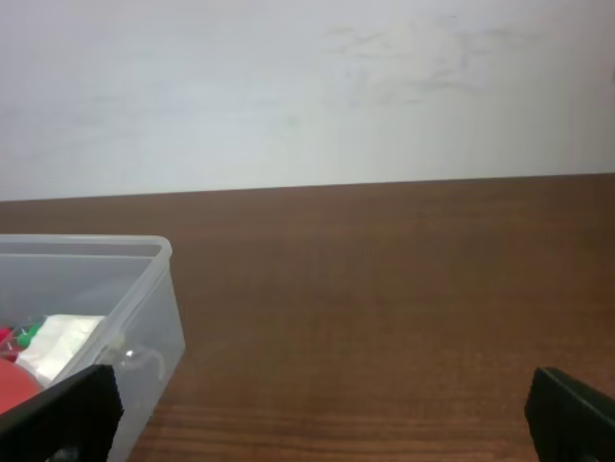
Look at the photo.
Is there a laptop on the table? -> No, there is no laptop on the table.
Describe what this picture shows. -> A dark brown wooden surface sits in front of a pale wall, with a translucent plastic bin holding a few colourful items on the left and black gripper fingers at the lower corners.
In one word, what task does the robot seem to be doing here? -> Unclear
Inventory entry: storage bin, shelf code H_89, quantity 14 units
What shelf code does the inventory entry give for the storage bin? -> Shelf code H_89
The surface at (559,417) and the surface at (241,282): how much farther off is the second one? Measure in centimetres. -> 35.3 centimeters
